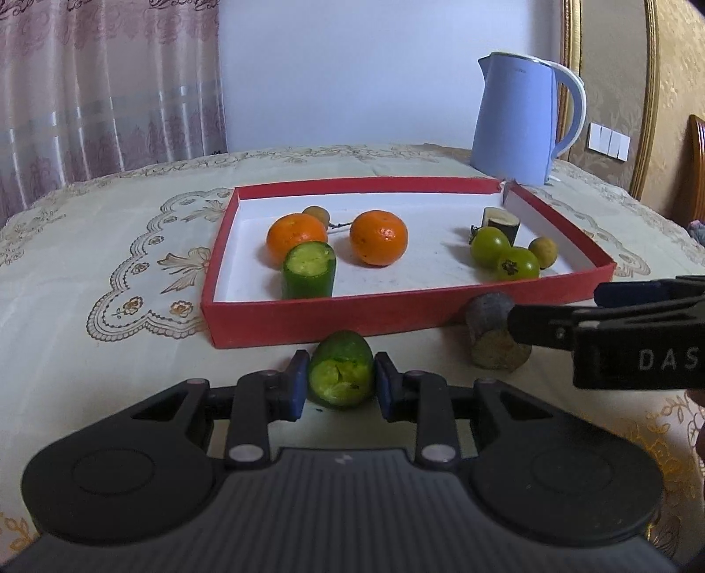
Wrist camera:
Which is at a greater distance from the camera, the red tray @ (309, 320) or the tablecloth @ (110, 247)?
The tablecloth.
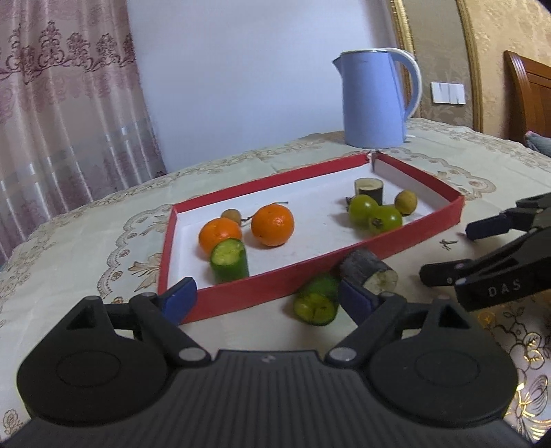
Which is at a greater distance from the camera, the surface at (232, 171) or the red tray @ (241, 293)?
The surface at (232, 171).
